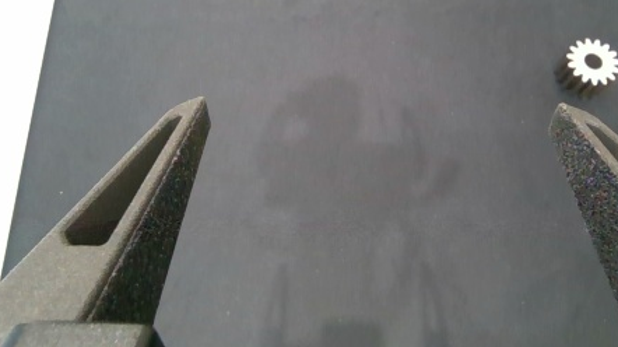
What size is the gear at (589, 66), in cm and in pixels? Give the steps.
Physical span ≈ 4.7 cm
Edges: (573, 90), (606, 43)
Apparent span = sqrt((606 - 573)^2 + (90 - 43)^2) = 57 px
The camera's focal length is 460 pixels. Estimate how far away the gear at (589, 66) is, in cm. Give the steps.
Distance = focal length * physical span / apparent span = 460 * 4.7 / 57 = 37.9 cm
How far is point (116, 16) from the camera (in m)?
0.42
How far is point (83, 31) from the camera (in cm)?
41.0
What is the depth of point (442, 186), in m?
0.36
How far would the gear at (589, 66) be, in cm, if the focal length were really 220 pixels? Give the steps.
Distance = focal length * physical span / apparent span = 220 * 4.7 / 57 = 18.1 cm
